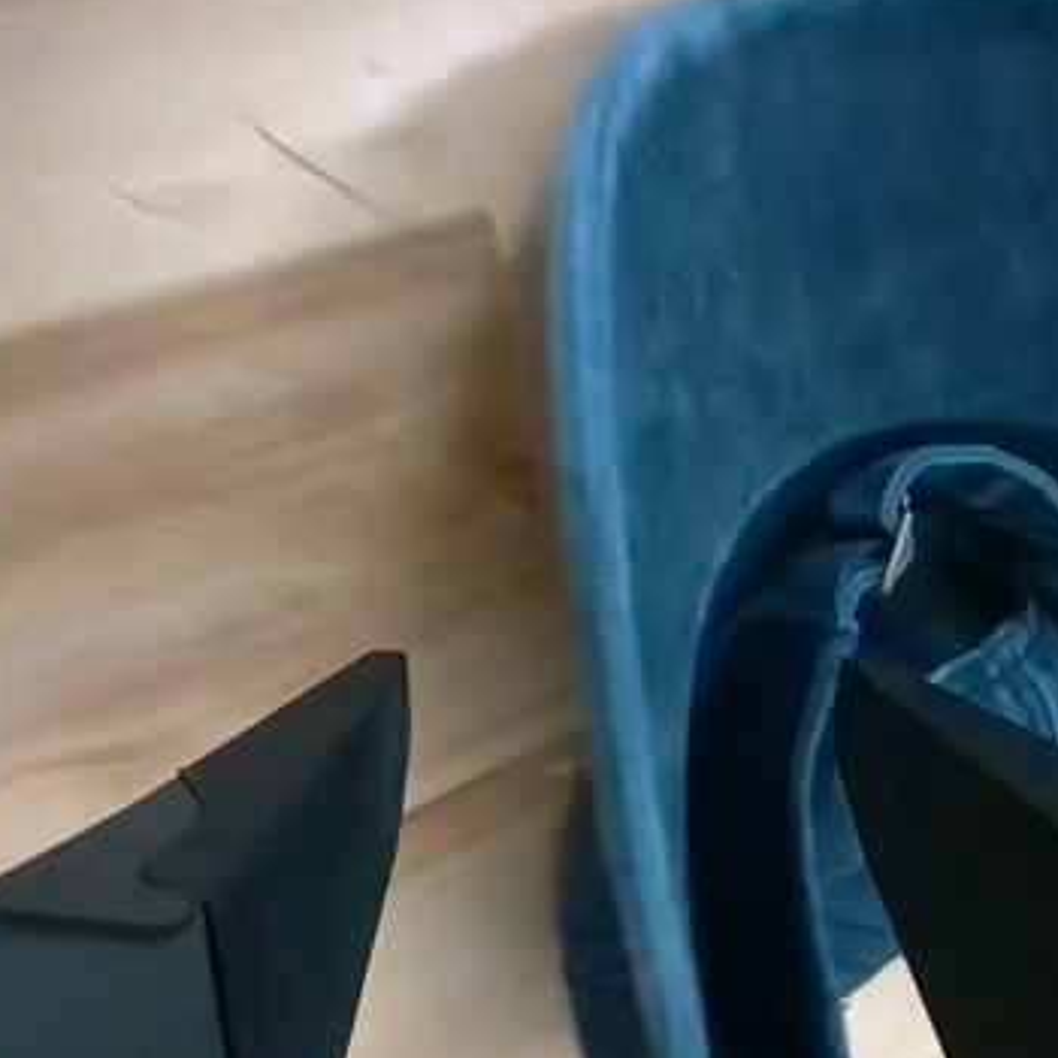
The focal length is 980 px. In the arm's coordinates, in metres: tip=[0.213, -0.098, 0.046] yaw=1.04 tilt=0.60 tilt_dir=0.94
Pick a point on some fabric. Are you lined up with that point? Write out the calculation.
Fabric: at (977, 225)
Spot straight below the gripper: (433, 555)
Gap right in the picture ≈ 0.101 m
Gap up in the picture ≈ 0.044 m
Picture right, in the arm's axes = (cos(yaw), sin(yaw)) = (cos(1.04), sin(1.04)) = (0.506, 0.862)
Picture up, in the arm's axes = (-sin(yaw), cos(yaw)) = (-0.862, 0.506)
Move = gap right × picture right + gap up × picture up = 0.101 × (0.506, 0.862) + 0.044 × (-0.862, 0.506) = (0.013, 0.109) m
New position = tip + move = (0.213, -0.098) + (0.013, 0.109) = (0.226, 0.011) m
Distance to move = √(0.013² + 0.109²) = 0.110 m
Lined up (within 0.02 m)? 0.110 ≥ 0.02, so no
